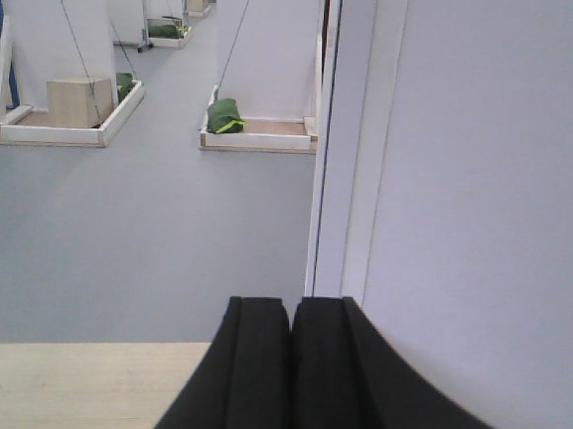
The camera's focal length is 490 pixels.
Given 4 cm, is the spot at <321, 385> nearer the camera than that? No.
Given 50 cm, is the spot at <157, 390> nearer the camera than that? No.
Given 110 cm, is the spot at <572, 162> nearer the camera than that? Yes.
